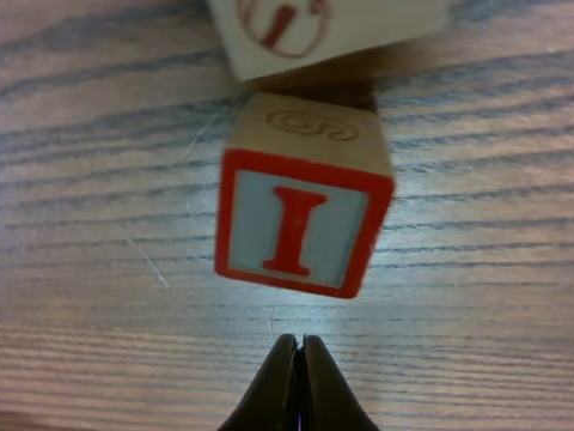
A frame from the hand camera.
The surface at 342,61 is how far from the camera?
A: 8.3 centimeters B: 5.1 centimeters
Answer:
A
In this image, which is closer: the surface at 474,340 or the surface at 234,131?
A: the surface at 474,340 B: the surface at 234,131
Answer:
B
Say which is nearer to the lens: the surface at 273,78 or the surface at 230,370.
A: the surface at 230,370 B: the surface at 273,78
Answer:
B
Is the surface at 218,64 less than 6.3 centimeters away from where the picture was taken?
A: No B: Yes
Answer:
A
Measure the straight-line distance from the surface at 234,131 to the surface at 230,370.
A: 6.4 centimeters B: 10.8 centimeters C: 3.8 centimeters
Answer:
B
How far off is the surface at 474,340 from the surface at 342,61?
A: 9.9 centimeters B: 5.2 centimeters
Answer:
A
